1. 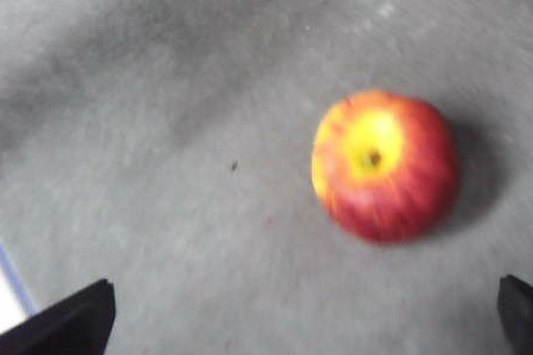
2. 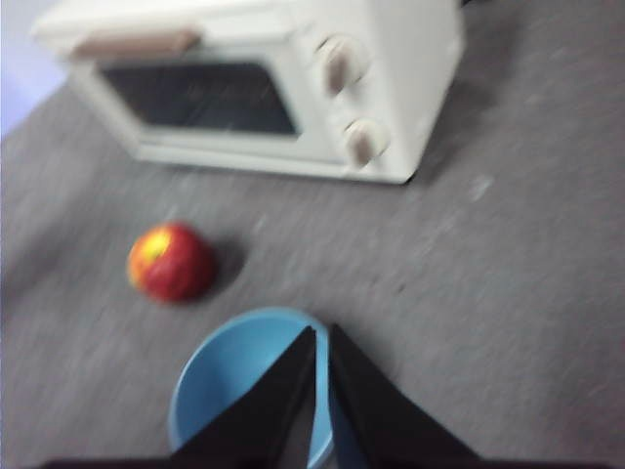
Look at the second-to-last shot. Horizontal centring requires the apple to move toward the left.
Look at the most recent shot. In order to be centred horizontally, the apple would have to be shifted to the right.
